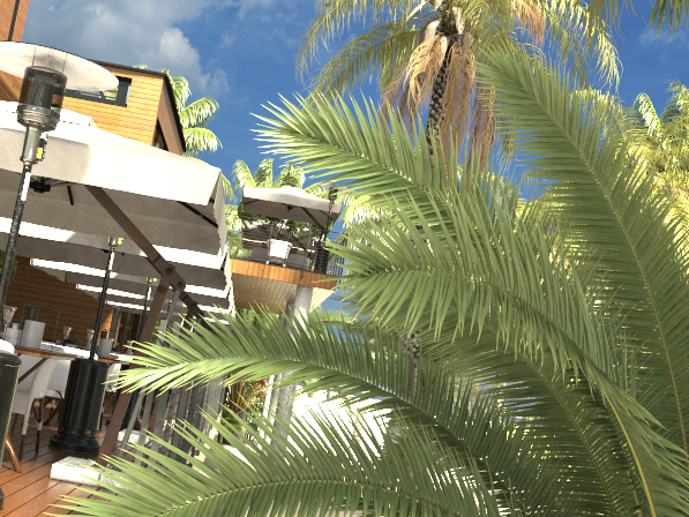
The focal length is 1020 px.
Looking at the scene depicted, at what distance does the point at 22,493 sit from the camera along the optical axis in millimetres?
5328

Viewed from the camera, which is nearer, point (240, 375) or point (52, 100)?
point (240, 375)

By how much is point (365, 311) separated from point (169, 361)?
153 cm

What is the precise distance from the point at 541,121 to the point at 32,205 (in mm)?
4370

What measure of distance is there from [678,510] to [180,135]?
25223 mm

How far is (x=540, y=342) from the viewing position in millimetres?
2724

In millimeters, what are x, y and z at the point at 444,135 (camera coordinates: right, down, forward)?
(1848, -2271, 19042)

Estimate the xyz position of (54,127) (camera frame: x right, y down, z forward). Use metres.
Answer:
(-1.41, -0.64, 4.94)

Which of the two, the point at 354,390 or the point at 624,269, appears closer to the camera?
the point at 354,390

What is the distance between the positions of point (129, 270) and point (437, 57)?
10.1m

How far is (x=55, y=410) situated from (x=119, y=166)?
199 inches

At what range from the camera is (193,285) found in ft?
36.4

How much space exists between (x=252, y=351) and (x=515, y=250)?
5.84ft

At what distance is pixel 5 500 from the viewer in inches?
197

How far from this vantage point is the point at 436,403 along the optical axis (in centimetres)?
430

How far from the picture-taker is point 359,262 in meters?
2.40

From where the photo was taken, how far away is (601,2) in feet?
24.4

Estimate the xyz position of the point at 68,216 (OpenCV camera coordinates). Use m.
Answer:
(-2.10, -0.32, 7.71)

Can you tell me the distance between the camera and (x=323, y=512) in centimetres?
297

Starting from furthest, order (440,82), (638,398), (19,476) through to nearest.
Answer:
(440,82) → (19,476) → (638,398)

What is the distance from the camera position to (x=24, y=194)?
4.88 meters

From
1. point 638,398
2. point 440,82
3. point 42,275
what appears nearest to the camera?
point 638,398
